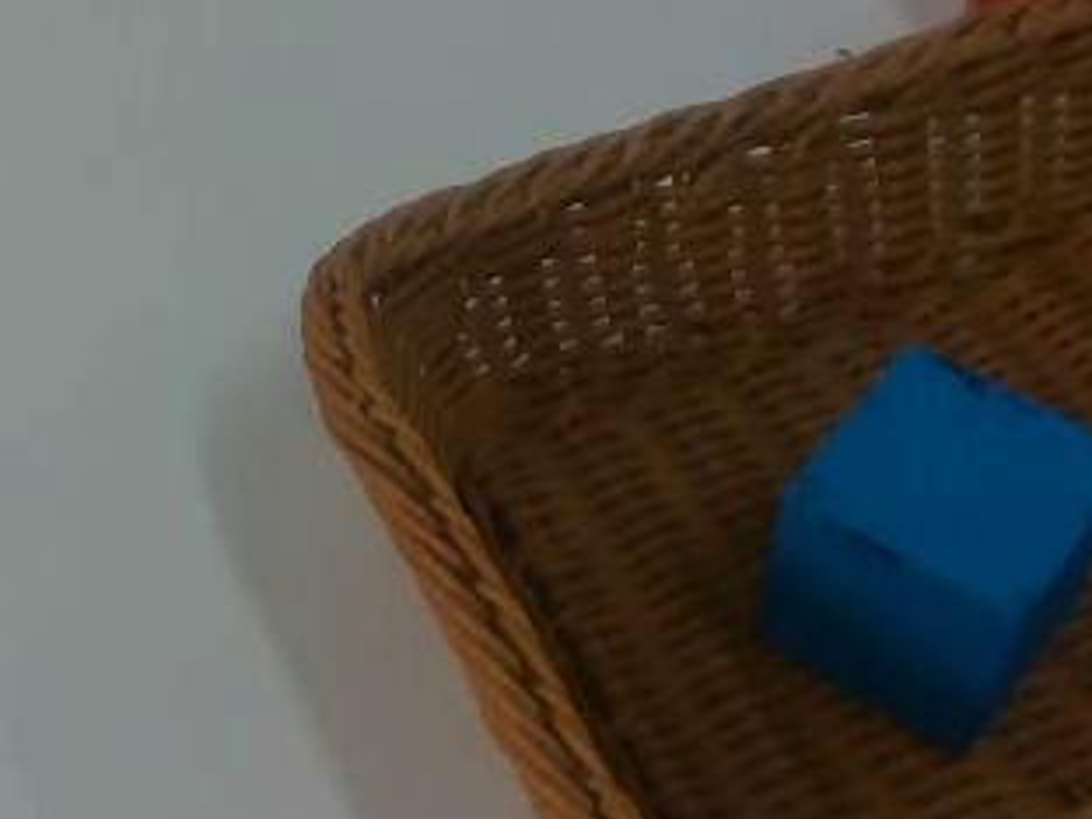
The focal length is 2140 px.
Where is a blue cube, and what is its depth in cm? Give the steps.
Position in the image: (943, 523)
Opposite edges: (856, 696), (1008, 392)
Apparent span = √((1008 − 856)² + (696 − 392)²) = 340 px
True span ≈ 6.8 cm
Depth = focal length × true span / apparent span = 2140 × 6.8 / 340 = 42.8 cm
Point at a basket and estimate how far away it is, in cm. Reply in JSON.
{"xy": [586, 355], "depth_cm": 49.6}
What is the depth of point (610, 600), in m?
0.467
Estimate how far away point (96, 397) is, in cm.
52.8
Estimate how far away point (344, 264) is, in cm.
46.2
